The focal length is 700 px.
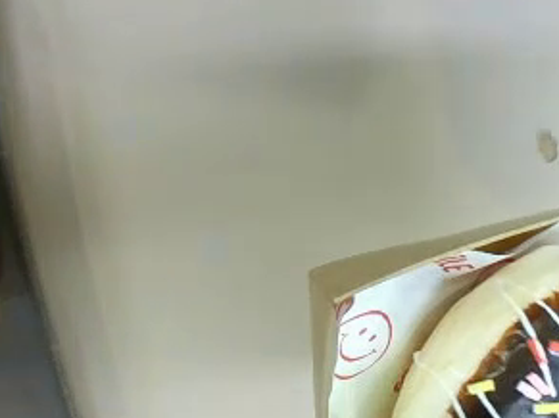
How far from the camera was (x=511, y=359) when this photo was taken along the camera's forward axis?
0.150 meters

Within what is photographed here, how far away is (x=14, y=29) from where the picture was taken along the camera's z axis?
30.8 cm

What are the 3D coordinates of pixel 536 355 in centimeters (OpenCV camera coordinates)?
(5.9, 3.3, 15.1)

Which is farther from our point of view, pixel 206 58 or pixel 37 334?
pixel 37 334

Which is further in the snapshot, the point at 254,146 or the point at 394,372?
the point at 254,146

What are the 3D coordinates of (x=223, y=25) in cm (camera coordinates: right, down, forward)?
(-2.6, -8.4, 31.2)

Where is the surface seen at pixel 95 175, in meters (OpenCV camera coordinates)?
(-0.089, -0.017, 0.331)

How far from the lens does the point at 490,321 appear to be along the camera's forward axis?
15.2 cm

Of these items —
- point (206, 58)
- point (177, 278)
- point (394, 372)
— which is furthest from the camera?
point (177, 278)

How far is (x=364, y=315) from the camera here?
149mm

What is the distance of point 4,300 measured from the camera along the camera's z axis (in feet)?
1.128

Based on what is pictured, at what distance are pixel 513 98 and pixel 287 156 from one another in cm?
11.4

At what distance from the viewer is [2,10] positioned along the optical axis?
0.305m

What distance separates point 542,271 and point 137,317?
0.243 m

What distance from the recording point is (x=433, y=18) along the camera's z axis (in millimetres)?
312

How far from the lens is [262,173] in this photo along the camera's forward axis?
0.333 m

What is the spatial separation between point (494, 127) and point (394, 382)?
205 mm

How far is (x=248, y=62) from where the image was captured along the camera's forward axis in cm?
31.7

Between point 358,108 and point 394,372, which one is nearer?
point 394,372

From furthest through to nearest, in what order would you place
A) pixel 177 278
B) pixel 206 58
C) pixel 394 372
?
pixel 177 278, pixel 206 58, pixel 394 372

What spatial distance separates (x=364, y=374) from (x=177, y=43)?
0.680 ft

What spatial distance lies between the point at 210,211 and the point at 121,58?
8.5cm

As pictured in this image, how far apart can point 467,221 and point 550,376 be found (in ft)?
0.648
